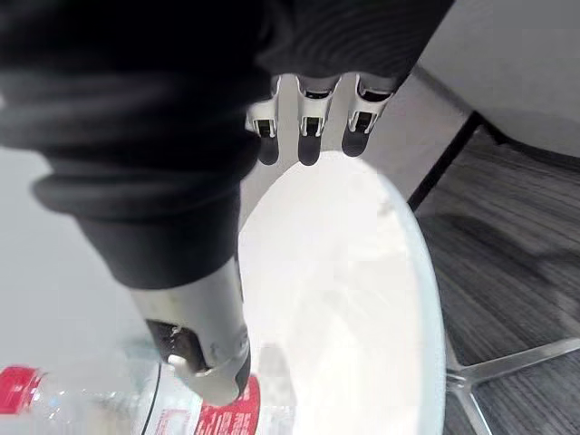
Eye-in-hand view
Operator: what is distance between the bottle at (82, 408) and the spot at pixel (545, 320)
(A) 235.7 centimeters
(B) 412.7 centimeters
(C) 134.6 centimeters
(D) 76.9 centimeters
Robot: (D)
Operator: Out of the spot at pixel (545, 198) and the bottle at (82, 408), which is closer in?
(A) the spot at pixel (545, 198)
(B) the bottle at (82, 408)
Robot: (B)
Operator: How far into the scene is the spot at pixel (545, 320), counting from the camera?
(A) 55.4 centimeters
(B) 12.6 centimeters
(C) 33.8 centimeters
(D) 20.7 centimeters
Robot: (A)
Operator: The spot at pixel (221, 401) — depth?
(A) 8.0 centimeters
(B) 3.7 centimeters
Robot: (A)
Operator: quick check: the spot at pixel (154, 372) or the spot at pixel (454, 251) closer to cam?
(A) the spot at pixel (154, 372)
(B) the spot at pixel (454, 251)
Robot: (A)
